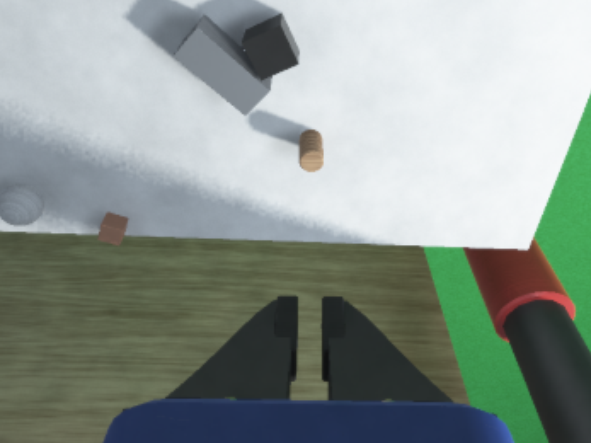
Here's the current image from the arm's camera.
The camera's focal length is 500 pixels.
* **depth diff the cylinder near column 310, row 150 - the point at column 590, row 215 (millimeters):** -1200
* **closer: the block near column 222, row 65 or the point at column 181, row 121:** block near column 222, row 65
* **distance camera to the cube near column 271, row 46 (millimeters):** 369
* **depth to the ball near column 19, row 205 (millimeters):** 461
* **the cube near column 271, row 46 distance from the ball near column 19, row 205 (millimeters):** 276
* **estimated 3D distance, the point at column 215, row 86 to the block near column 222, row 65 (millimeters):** 18
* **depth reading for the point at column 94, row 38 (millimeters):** 400
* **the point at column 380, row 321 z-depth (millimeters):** 838
